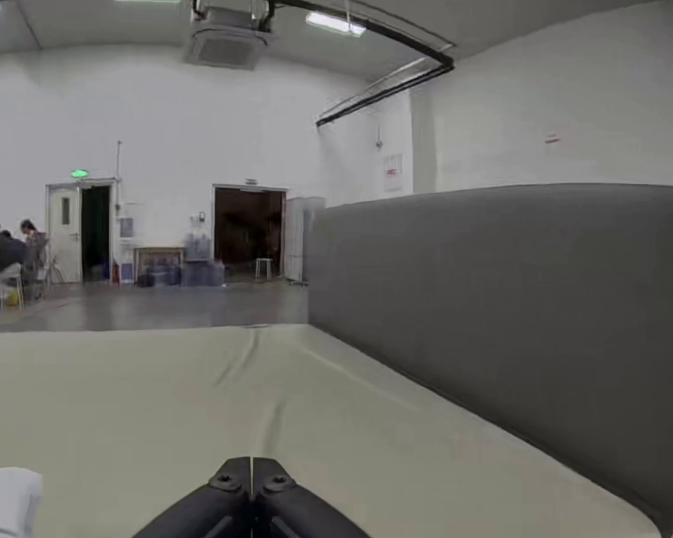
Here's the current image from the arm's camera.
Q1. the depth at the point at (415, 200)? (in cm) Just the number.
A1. 93.6

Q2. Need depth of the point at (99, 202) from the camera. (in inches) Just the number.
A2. 226.8

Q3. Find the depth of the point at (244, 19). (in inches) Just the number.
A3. 130.1

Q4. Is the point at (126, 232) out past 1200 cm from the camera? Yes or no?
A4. No.

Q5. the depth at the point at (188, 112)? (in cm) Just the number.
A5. 641.2

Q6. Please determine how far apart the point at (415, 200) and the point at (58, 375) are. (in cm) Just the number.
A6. 107.8

